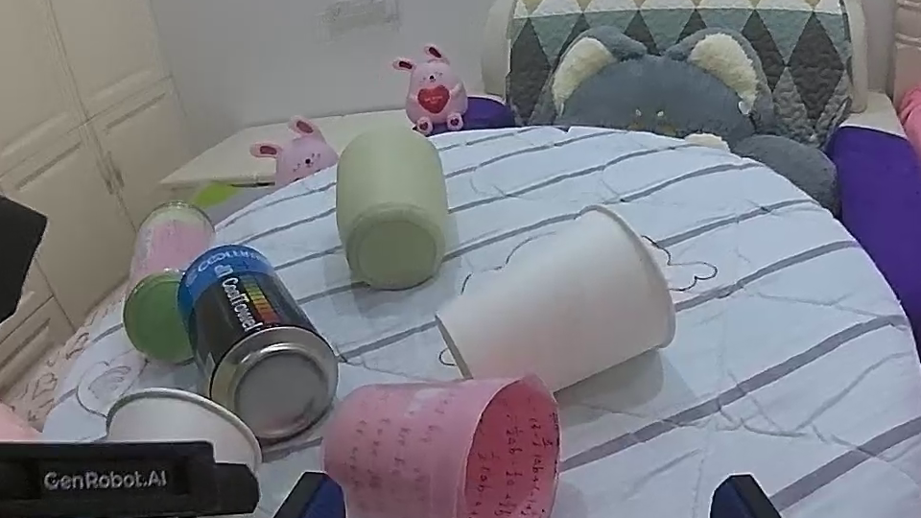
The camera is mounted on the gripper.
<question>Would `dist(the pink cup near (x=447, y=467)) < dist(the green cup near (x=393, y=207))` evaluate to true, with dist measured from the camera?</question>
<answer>Yes</answer>
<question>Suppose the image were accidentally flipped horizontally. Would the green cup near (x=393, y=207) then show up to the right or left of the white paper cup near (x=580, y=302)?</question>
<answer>Right</answer>
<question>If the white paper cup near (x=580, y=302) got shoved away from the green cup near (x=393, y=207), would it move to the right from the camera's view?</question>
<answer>Yes</answer>
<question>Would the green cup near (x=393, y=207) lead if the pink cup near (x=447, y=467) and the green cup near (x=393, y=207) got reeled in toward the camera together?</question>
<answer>No</answer>
